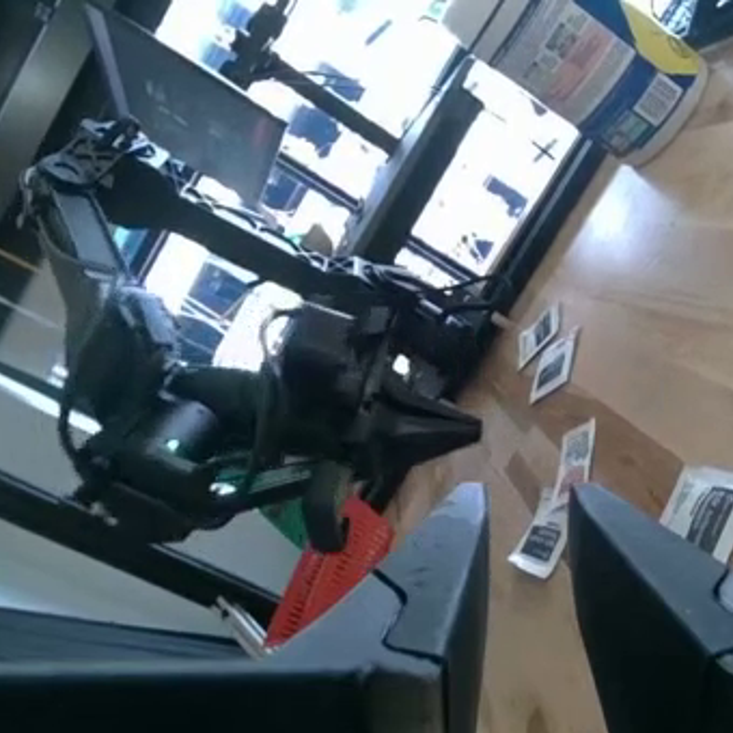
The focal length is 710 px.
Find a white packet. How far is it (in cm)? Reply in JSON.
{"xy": [535, 552], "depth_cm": 43.3}
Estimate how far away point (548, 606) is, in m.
0.393
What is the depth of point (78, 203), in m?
0.533
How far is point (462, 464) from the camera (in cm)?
62.9
